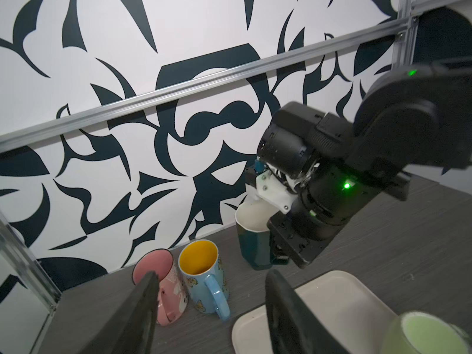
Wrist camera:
[request] Sliding the light green mug seen at (419,333) straight sideways out of the frame, which way is the shorter trip, right or left?
A. right
B. left
[reply] A.
[request] If this image were split down the middle into two tiles, which tile would hold the light green mug seen at (419,333), left or right?
A. right
B. left
[reply] A.
